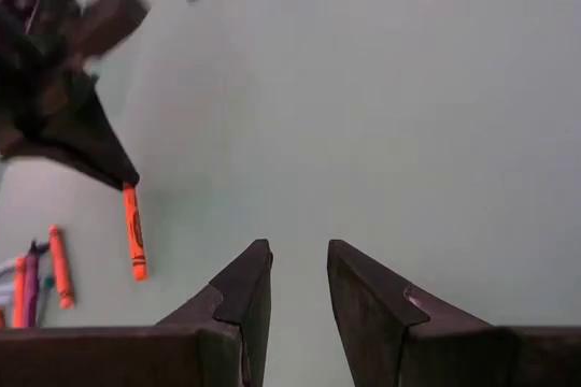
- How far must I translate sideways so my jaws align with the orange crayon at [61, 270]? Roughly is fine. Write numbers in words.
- left by one hundred seventy-two millimetres
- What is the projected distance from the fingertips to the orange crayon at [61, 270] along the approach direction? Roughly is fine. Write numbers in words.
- one hundred thirty-nine millimetres
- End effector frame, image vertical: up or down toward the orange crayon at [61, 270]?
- down
